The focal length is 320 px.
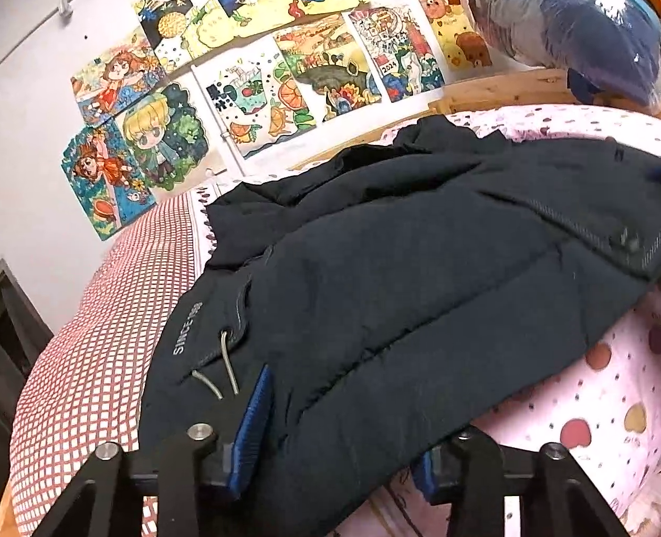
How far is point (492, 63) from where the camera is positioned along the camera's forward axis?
103.2cm

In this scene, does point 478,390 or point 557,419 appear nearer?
point 478,390

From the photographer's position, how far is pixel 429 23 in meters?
0.93

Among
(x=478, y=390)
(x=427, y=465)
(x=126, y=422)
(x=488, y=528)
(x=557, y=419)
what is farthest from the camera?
(x=126, y=422)

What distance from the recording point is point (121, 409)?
7.01 inches

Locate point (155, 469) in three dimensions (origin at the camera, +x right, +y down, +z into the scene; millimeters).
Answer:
(-45, 50, 62)

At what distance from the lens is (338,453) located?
8.7 centimetres

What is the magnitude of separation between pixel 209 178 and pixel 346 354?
3.173 feet

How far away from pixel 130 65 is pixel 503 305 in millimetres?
1149

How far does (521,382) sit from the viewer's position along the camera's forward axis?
92mm

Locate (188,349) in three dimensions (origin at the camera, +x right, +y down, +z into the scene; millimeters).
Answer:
(-77, 43, 162)

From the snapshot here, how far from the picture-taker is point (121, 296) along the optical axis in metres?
0.34

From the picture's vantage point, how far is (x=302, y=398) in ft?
0.35

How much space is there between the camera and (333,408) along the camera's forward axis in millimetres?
99

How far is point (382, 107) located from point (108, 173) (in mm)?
932

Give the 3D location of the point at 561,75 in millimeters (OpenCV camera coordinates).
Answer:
(538, -464, 519)

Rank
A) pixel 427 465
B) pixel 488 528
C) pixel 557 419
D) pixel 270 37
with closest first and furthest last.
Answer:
pixel 488 528, pixel 427 465, pixel 557 419, pixel 270 37

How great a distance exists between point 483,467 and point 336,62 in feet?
3.68

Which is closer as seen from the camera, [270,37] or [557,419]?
[557,419]

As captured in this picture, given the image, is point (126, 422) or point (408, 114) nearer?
point (126, 422)

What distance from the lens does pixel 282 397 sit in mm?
108

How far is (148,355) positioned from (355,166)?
37.5cm

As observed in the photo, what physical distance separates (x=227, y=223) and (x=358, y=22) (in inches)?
35.86
